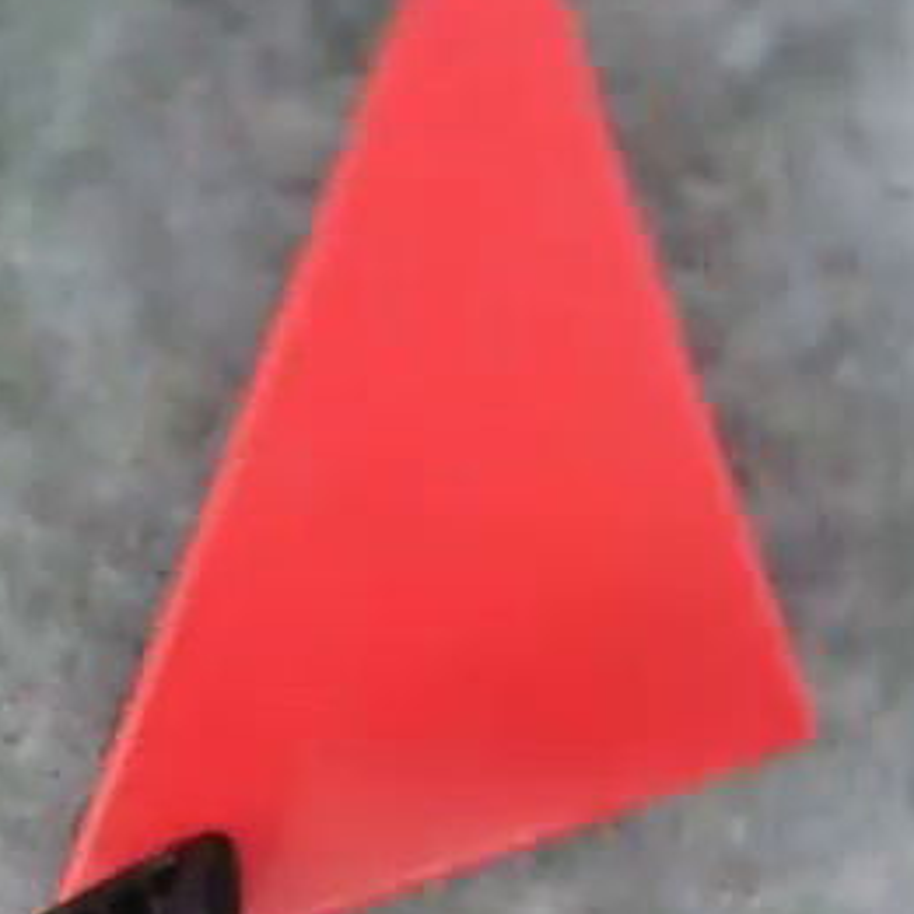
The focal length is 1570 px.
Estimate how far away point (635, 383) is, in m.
0.111
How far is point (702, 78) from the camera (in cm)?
11.1
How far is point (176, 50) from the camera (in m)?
0.112
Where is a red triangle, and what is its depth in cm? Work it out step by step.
Position in the image: (471, 618)
Endpoints: (266, 351), (747, 534)
Apparent span = √((747 - 266)² + (534 - 351)²) = 515 px
Real span ≈ 3.7 cm
Depth = focal length · real span / apparent span = 1570 · 3.7 / 515 = 11.3 cm
